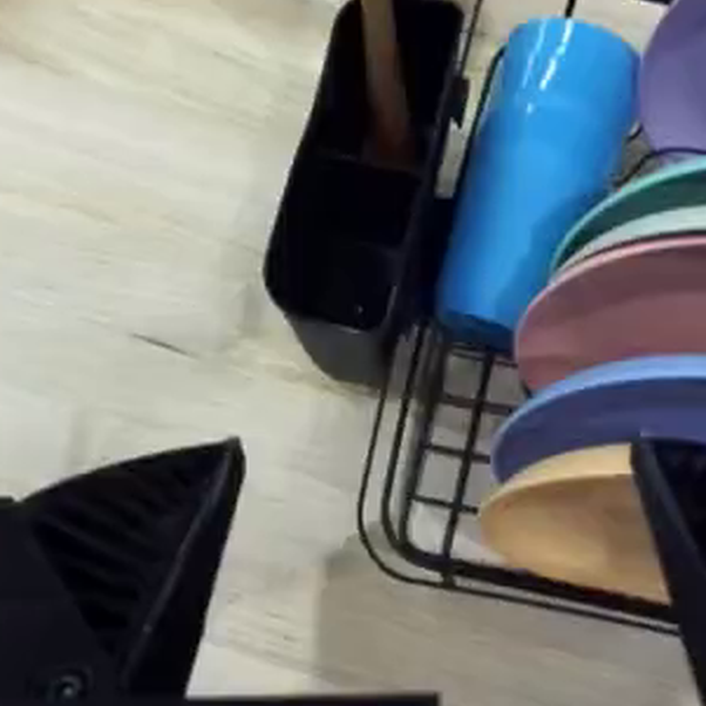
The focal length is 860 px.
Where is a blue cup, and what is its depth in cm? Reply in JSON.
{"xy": [559, 116], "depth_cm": 39.7}
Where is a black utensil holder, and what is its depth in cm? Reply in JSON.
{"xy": [355, 259], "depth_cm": 45.3}
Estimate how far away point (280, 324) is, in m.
0.462
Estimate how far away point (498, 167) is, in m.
0.400
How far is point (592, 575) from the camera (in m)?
0.412
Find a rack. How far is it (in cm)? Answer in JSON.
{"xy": [449, 397], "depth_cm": 45.2}
